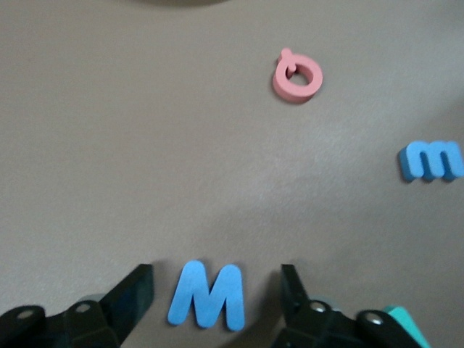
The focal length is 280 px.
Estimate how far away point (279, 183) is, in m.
0.170
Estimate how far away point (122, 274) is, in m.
0.148
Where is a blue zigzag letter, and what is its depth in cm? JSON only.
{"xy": [192, 286], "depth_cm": 14.4}
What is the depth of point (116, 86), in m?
0.182
